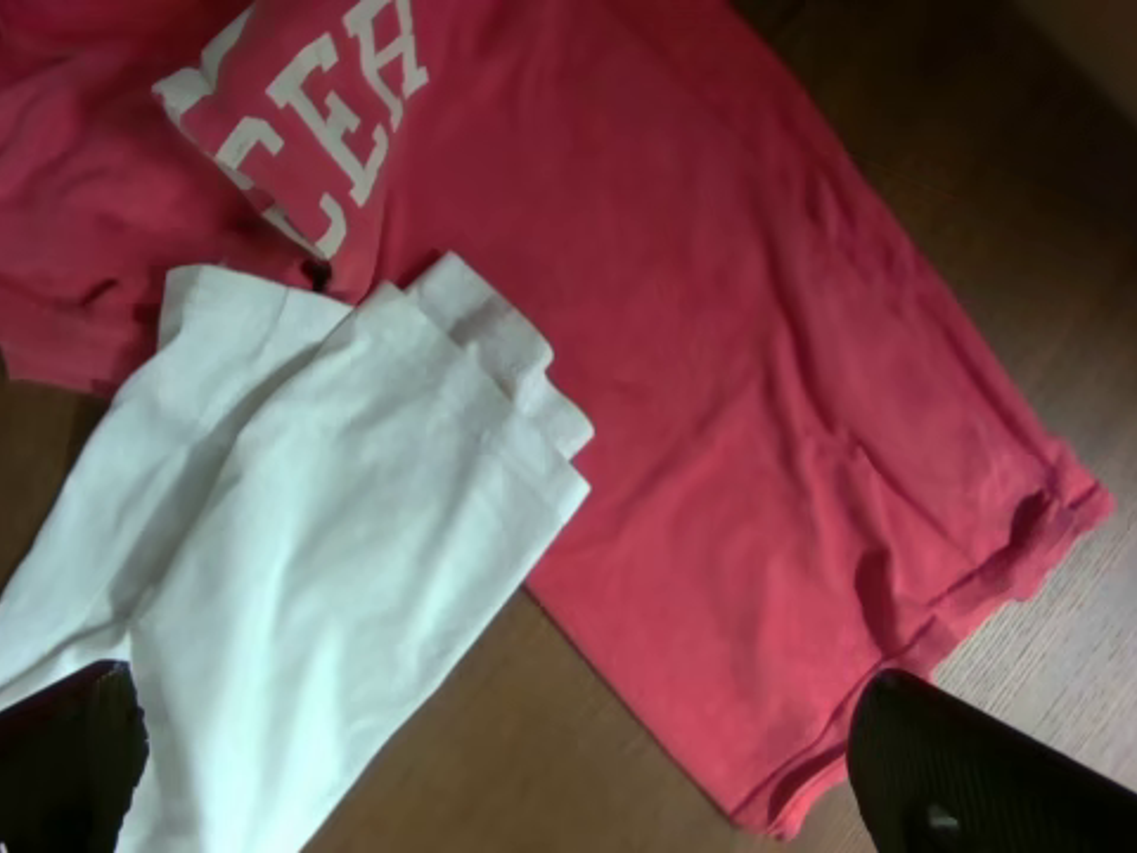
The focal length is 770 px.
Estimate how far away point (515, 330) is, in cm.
31.8
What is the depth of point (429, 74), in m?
0.318
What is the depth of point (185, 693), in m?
0.292
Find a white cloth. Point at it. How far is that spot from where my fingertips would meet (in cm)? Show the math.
Where the fingertips would meet: at (493, 707), depth ~ 9.5 cm
White cloth: at (325, 489), depth ~ 30.4 cm
Forward = object depth - fingertip depth = 30.4 - 9.5 = 20.9 cm
Right of the fingertips ~ -6.7 cm
Down from the fingertips ~ -0.9 cm
Straight-line distance = sqrt(forward**2 + right**2 + down**2) = sqrt(20.9**2 + (-6.7)**2 + (-0.9)**2) = 22.0 cm
